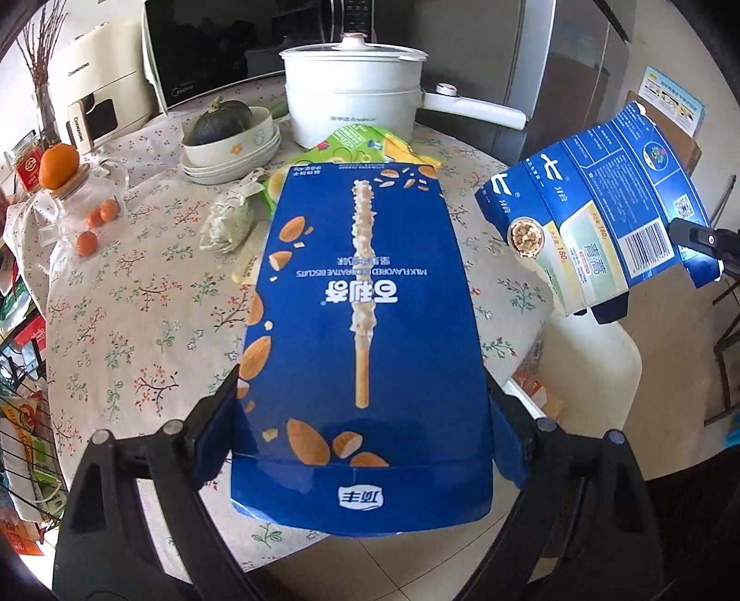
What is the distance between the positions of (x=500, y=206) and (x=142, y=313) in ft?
1.169

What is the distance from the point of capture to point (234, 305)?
0.256 meters

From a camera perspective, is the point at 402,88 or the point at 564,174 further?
the point at 402,88

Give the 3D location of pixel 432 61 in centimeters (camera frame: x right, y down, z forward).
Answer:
(18.6, -57.5, 52.1)

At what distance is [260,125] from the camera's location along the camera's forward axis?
0.342m

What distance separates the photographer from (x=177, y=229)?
32.5 cm

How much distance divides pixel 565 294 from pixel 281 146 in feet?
1.543

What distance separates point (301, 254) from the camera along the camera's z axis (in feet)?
0.397

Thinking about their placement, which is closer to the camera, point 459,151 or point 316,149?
point 316,149

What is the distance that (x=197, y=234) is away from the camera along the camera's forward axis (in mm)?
315

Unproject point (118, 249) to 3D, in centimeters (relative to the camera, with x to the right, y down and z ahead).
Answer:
(-34.9, -6.1, 30.2)

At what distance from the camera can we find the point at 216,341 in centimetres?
23.2

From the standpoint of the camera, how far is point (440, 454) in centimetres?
7.7

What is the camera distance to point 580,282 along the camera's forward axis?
15.8 cm

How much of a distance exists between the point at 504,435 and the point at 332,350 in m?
0.064

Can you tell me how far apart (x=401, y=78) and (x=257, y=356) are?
15.65 inches

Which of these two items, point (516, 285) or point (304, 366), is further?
point (516, 285)

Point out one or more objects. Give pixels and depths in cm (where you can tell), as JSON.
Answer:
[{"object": "green snack packet", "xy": [357, 144], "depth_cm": 31.8}, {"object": "crumpled pale wrapper", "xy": [228, 222], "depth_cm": 26.7}, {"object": "dark green squash", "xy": [219, 124], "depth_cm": 32.2}, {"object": "round table", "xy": [138, 296], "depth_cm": 25.7}, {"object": "orange", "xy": [58, 165]}, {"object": "long handle", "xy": [479, 109], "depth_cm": 38.2}]
